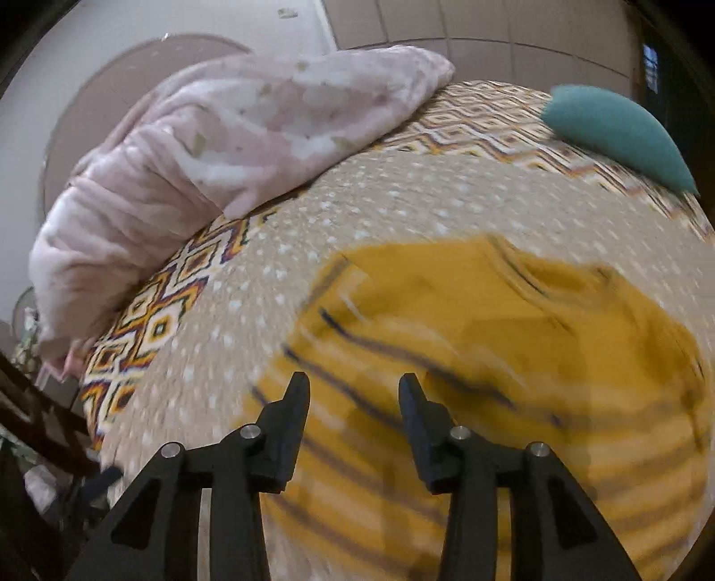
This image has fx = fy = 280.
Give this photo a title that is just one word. Laundry
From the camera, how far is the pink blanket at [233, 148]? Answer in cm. 36.4
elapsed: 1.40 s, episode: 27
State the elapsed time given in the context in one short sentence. The elapsed time is 1.40 s.
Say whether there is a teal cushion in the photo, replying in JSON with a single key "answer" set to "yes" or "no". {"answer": "yes"}
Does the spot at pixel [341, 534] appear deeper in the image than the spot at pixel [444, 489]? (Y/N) Y
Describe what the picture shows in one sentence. A black two-fingered gripper is held over a yellow striped garment spread on a bed, with a bundled pale pink floral blanket and a teal cushion farther back.
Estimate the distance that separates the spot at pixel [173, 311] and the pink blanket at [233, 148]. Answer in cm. 27.5
